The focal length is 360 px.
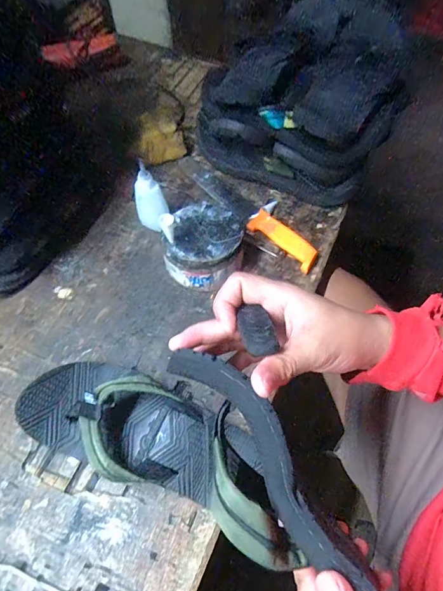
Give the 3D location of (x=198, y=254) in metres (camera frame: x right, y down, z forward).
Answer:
(-0.025, -0.045, 0.444)

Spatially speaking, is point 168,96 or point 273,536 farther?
point 168,96

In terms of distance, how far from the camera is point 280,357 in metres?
0.230

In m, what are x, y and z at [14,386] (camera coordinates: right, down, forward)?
(-0.239, 0.110, 0.429)

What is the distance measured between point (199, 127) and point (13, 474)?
55.2 cm

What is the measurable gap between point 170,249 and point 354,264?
318mm

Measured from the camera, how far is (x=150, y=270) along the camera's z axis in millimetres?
510

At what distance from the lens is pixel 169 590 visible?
1.003 ft

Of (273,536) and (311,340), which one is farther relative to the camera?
(311,340)

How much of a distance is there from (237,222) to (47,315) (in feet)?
0.880

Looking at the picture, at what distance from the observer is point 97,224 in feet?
1.847

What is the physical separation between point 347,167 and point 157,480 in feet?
1.526

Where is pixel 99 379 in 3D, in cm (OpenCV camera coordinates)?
(-13.4, 9.6, 40.1)

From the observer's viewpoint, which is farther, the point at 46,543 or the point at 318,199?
the point at 318,199

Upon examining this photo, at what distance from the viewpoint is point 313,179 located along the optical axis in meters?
0.542

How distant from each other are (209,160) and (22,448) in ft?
1.570

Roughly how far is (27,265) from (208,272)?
0.247 metres

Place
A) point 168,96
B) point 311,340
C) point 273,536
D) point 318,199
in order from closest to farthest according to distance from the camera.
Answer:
point 273,536
point 311,340
point 318,199
point 168,96

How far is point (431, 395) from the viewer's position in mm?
313

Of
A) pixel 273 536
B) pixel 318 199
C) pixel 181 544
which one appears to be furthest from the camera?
pixel 318 199

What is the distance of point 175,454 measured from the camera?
33.9 cm

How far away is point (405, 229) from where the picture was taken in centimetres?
52.9

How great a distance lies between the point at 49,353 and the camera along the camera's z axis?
0.449 meters
